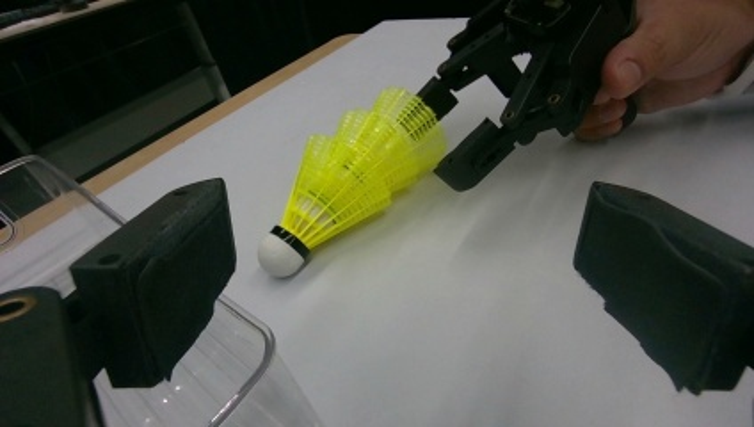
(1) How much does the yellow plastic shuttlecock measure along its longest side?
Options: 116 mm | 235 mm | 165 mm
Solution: 116 mm
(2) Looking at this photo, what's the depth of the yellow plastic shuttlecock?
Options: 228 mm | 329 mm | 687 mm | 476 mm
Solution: 228 mm
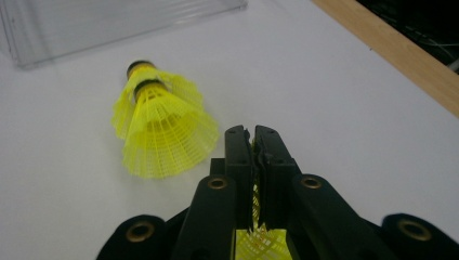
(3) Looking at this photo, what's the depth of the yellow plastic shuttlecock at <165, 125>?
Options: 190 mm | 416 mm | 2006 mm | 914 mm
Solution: 190 mm
